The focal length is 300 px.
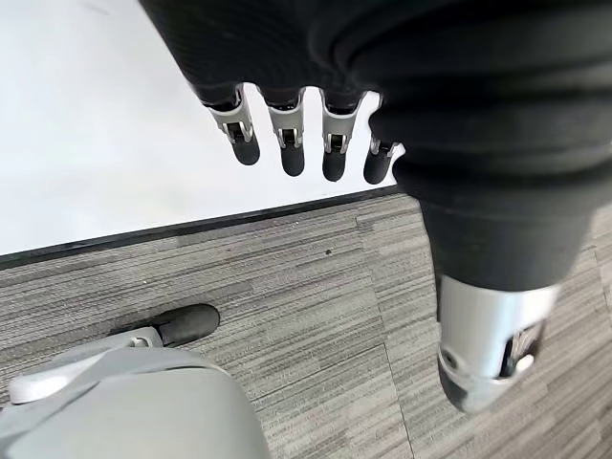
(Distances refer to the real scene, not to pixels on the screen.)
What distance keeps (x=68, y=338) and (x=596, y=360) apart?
1398mm

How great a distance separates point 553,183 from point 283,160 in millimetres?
142

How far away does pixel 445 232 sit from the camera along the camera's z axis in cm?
6.5

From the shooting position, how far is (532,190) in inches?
2.02

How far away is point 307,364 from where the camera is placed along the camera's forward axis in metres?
0.616

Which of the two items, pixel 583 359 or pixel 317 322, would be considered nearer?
pixel 317 322

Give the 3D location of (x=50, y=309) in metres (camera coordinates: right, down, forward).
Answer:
(-0.418, 0.101, 0.480)

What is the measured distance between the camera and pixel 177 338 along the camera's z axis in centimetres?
51.3

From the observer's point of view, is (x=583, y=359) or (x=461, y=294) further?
(x=583, y=359)

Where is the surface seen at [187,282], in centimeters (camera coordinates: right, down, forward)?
(-22.7, 6.6, 54.7)

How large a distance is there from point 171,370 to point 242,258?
1.337 ft

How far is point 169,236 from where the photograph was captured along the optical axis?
0.542 metres

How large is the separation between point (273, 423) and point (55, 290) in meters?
0.446

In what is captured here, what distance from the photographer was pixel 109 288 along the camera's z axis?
50.8cm

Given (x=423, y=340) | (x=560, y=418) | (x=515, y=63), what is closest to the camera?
(x=515, y=63)

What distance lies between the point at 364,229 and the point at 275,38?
63.2cm

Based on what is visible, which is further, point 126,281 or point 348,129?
point 126,281

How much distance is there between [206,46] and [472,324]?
0.305 feet

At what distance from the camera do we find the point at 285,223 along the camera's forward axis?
0.619 meters

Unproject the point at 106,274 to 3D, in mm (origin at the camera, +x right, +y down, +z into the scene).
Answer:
(-347, 48, 508)

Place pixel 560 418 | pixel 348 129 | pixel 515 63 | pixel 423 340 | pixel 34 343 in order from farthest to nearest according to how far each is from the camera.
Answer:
1. pixel 560 418
2. pixel 423 340
3. pixel 34 343
4. pixel 348 129
5. pixel 515 63

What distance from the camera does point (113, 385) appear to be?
169mm

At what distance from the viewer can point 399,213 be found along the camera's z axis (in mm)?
720
